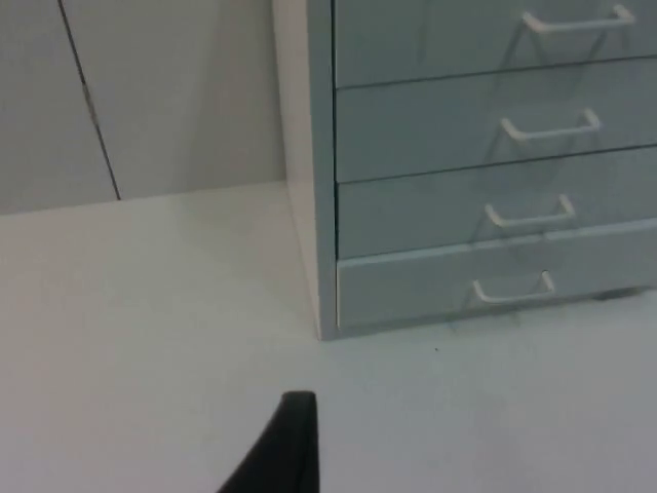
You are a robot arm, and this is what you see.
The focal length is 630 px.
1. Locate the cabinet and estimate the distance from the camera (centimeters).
309,154, 45.5cm
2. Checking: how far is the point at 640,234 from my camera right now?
about 55.3cm
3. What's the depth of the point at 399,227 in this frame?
about 49.9cm
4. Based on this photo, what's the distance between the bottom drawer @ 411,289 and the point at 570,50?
about 22.5cm
